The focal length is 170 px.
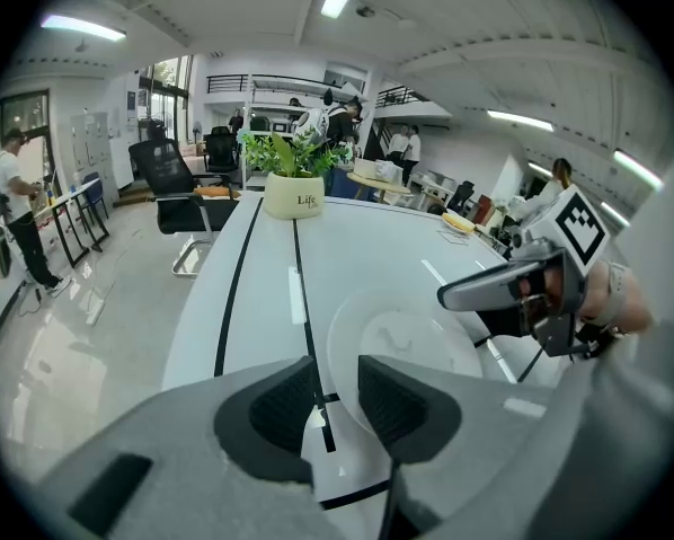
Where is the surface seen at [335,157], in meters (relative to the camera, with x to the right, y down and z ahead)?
(-0.003, -0.229, 0.309)

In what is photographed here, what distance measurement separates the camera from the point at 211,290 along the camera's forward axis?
16.3cm

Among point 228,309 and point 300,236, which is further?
point 300,236

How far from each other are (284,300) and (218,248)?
5.43 inches

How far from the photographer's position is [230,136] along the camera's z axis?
7.314 feet

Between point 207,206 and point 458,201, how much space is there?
495.9cm

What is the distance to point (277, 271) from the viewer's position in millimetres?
209

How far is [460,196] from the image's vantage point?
354.2cm

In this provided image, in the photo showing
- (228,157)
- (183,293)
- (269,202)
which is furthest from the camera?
(228,157)

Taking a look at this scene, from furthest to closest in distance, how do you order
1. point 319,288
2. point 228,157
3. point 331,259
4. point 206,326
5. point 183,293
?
point 228,157 > point 183,293 > point 331,259 > point 319,288 > point 206,326

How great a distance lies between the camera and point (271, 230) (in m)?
0.279

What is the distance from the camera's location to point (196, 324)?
131 mm

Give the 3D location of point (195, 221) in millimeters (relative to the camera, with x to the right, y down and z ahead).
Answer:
(-913, -317, 889)

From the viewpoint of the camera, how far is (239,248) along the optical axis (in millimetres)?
227

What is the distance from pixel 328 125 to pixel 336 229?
2.088 metres

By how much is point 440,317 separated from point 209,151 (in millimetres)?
3755

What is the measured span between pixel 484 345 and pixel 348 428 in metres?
0.200

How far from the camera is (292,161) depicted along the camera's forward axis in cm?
28.3

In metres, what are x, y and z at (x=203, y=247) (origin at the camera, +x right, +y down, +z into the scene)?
(-1.310, -0.225, 1.410)

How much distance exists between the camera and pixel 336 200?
47.3 cm

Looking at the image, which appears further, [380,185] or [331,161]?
[380,185]

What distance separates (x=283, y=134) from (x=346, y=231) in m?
2.917

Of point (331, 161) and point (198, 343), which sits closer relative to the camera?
point (198, 343)
